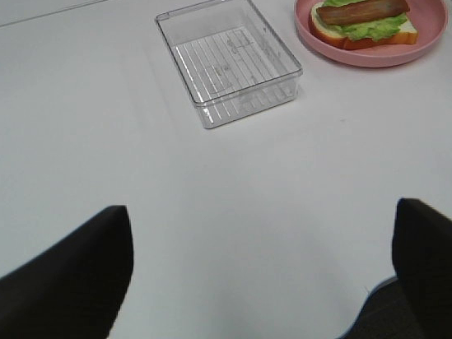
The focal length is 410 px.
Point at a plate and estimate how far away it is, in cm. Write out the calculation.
Location: (428, 14)
Edge pixels: (295, 18), (447, 18)
Size in pixels = 447 - 295 = 152 px
True size ≈ 20.4 cm
Depth = focal length · true size / size in pixels = 410 · 20.4 / 152 = 55.0 cm
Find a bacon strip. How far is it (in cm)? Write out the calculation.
Location: (391, 5)
Edge pixels: (321, 18), (406, 2)
Size in pixels = √((406 - 321)² + (18 - 2)²) = 86 px
True size ≈ 12.2 cm
Depth = focal length · true size / size in pixels = 410 · 12.2 / 86 = 58.2 cm
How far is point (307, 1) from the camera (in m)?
0.618
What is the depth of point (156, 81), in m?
0.535
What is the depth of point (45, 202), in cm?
41.9
